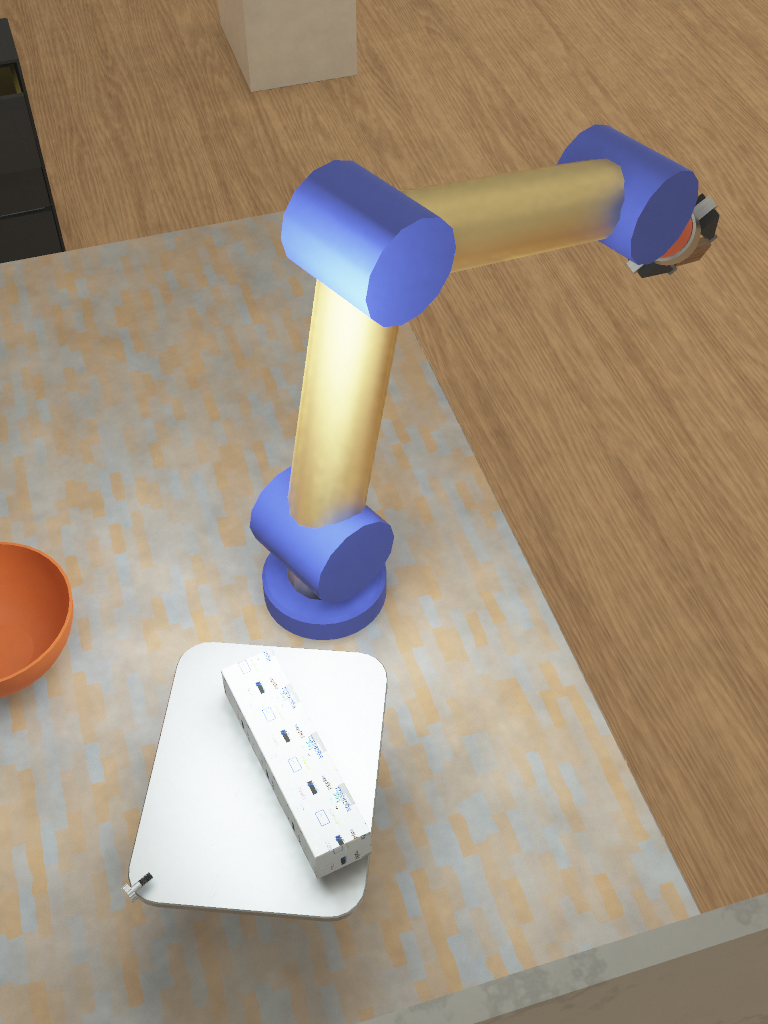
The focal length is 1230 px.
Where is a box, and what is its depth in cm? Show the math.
Location: (296, 764)
Edges: (246, 659), (348, 863)
Apparent size = √((348 - 246)² + (863 - 659)²) = 228 px
Actual size ≈ 19.2 cm
Depth = focal length · actual size / apparent size = 1230 · 19.2 / 228 = 103.6 cm
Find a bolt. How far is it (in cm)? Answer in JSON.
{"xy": [136, 887], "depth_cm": 93.1}
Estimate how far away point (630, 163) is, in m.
1.133
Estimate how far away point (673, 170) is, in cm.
112.4
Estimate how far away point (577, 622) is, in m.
2.307
